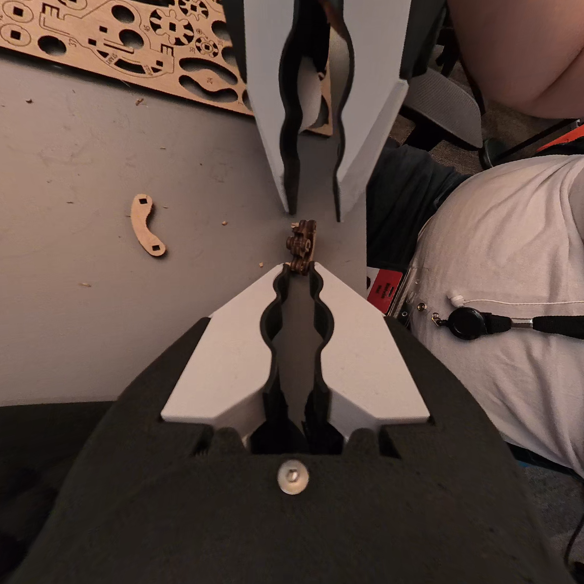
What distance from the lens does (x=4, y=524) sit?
90 millimetres

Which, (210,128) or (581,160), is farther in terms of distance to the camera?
(581,160)

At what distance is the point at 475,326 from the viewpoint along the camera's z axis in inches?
9.57

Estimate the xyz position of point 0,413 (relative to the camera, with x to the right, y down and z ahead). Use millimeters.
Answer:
(-106, 44, 102)

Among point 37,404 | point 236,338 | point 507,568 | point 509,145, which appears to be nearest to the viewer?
point 507,568

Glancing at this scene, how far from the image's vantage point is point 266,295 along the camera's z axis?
0.107 metres

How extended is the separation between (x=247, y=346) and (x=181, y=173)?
0.109 metres

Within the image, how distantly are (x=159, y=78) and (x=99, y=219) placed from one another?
8.3cm

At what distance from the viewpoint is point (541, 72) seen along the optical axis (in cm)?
24.2

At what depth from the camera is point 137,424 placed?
65mm

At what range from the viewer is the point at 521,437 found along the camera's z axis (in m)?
0.275

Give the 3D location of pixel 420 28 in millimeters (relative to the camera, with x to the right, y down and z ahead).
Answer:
(45, -92, 91)

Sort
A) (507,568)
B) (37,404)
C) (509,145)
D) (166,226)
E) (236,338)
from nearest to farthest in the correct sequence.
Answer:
(507,568) → (236,338) → (37,404) → (166,226) → (509,145)

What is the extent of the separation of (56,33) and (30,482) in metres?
0.189

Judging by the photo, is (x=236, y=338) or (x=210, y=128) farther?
(x=210, y=128)

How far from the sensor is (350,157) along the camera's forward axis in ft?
0.395

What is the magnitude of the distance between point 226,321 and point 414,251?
0.312 metres

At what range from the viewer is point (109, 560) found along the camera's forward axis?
0.042 m

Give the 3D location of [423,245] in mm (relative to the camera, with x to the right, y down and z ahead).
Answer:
(158, -55, 313)

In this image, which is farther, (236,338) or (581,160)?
(581,160)

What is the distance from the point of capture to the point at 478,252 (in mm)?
258

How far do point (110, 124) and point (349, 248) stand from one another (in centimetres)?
14.4

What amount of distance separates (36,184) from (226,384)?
0.419 ft
